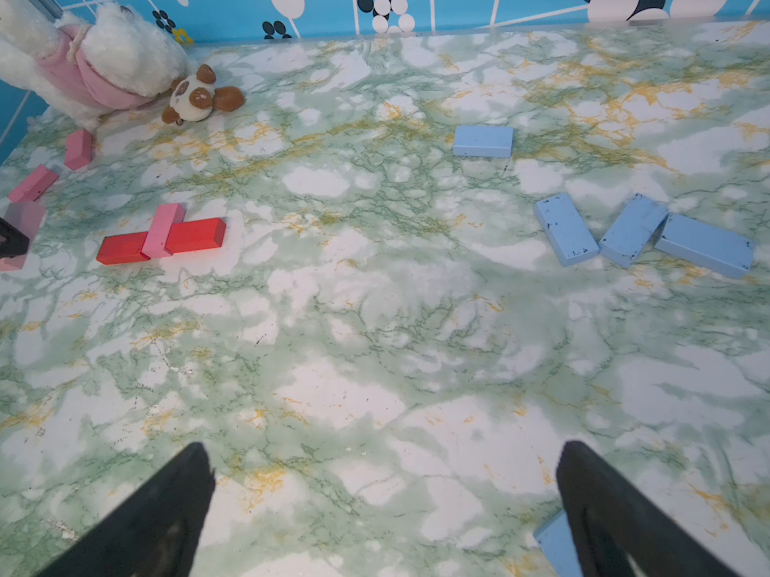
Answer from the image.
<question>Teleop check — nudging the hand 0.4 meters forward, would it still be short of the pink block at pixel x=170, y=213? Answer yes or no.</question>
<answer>no</answer>
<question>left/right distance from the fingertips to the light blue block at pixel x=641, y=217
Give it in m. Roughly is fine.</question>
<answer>0.23 meters to the right or so.</answer>
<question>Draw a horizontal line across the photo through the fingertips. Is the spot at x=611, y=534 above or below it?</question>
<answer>The spot at x=611, y=534 appears below the fingertips in the photo.</answer>
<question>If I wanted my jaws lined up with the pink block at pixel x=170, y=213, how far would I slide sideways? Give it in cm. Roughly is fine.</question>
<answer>It comes to 25 centimeters to the left.</answer>
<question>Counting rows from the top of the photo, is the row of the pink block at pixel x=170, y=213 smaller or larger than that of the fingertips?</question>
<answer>The row number is smaller for the pink block at pixel x=170, y=213.</answer>
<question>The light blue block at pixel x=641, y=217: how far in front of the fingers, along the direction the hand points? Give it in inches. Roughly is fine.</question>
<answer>Still 9 inches.</answer>
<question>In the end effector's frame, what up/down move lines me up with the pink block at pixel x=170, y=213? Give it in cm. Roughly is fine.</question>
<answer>The gripper should go 6 centimeters down.</answer>
